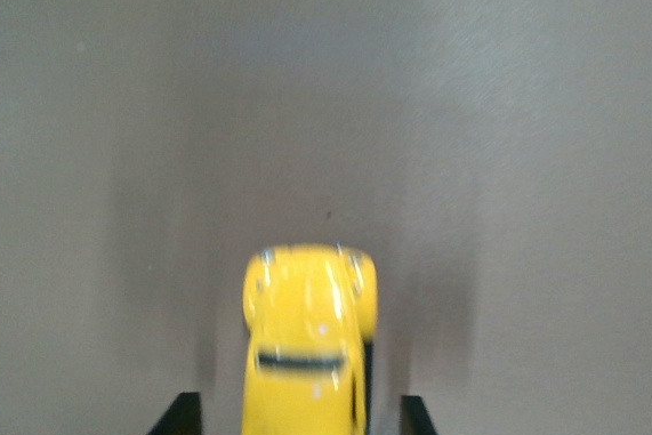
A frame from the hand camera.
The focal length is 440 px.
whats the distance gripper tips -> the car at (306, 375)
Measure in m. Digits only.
0.04
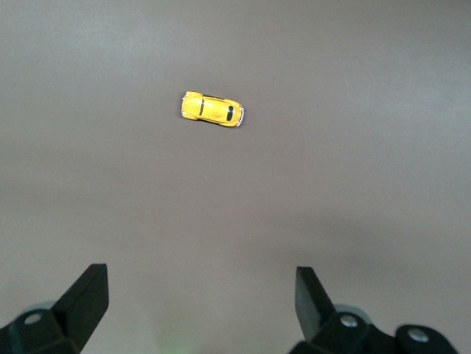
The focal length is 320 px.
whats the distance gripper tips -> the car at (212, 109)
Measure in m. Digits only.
0.41
